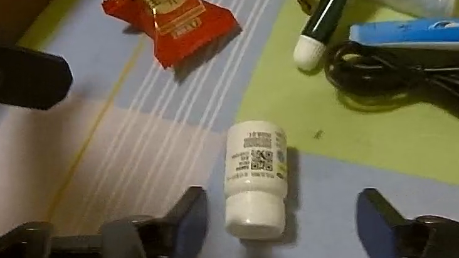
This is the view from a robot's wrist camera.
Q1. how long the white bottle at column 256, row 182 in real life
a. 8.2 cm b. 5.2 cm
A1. b

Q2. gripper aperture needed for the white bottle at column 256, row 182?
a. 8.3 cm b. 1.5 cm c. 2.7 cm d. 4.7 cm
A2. c

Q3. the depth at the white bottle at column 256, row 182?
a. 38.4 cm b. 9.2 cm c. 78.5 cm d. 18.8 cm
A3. d

